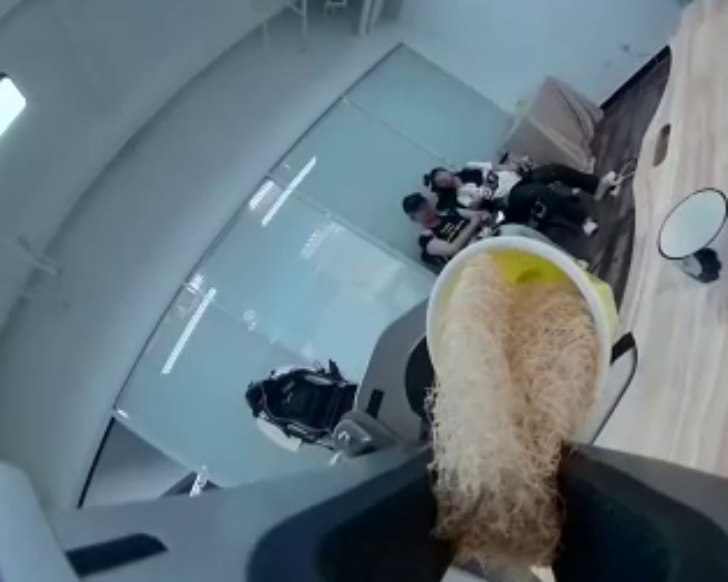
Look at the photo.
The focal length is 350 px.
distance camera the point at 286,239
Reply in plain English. Roughly 2.97 meters.
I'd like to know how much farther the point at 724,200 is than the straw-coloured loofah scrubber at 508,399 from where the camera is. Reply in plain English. Roughly 0.10 meters farther from the camera.
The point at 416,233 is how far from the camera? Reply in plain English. I'd say 3.03 meters.
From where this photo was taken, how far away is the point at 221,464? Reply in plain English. The point at 221,464 sits about 2.68 meters away.
